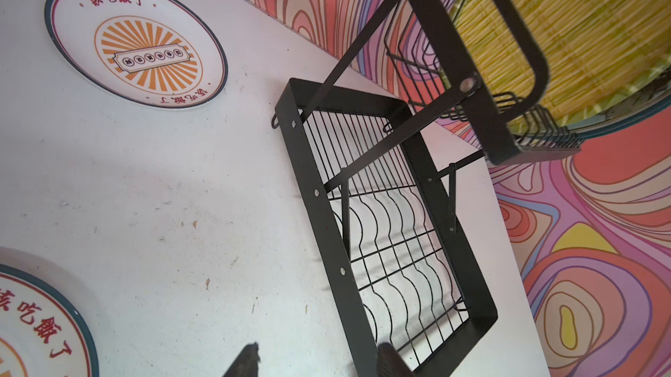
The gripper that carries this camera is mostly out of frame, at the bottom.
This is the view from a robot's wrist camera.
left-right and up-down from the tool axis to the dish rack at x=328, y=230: right: 0.6 in, down: 2.4 in
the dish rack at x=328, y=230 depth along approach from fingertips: 8.0 in
